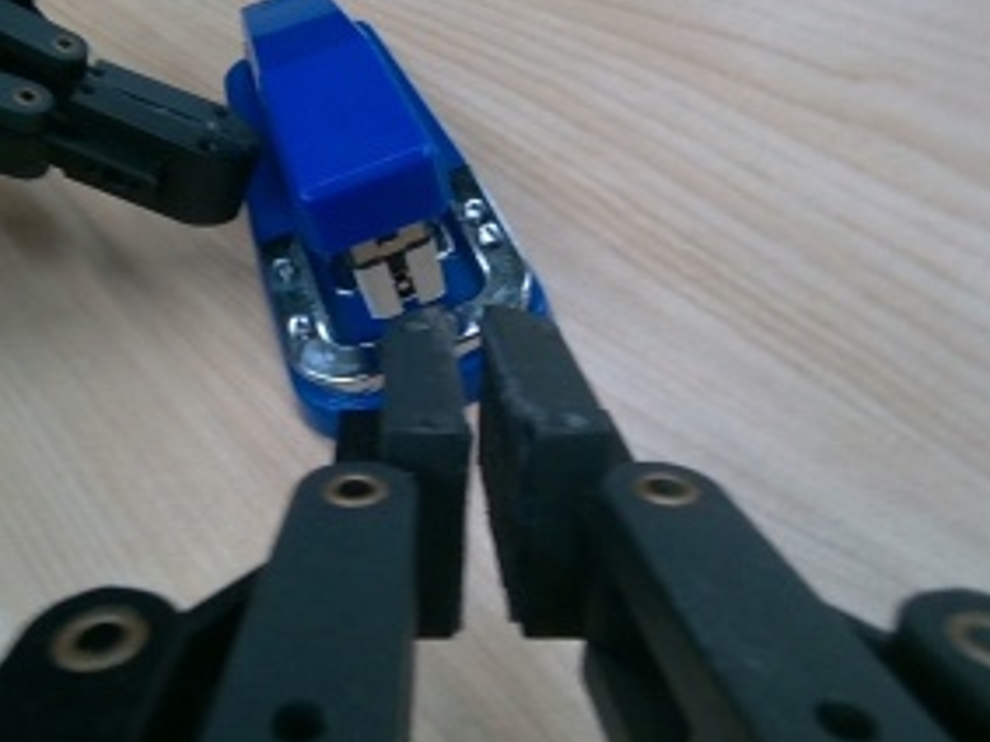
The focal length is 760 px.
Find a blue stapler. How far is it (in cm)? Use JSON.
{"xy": [376, 225], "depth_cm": 13.6}
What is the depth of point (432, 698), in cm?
12.8
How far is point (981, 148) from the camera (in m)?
0.17
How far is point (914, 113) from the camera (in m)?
0.18
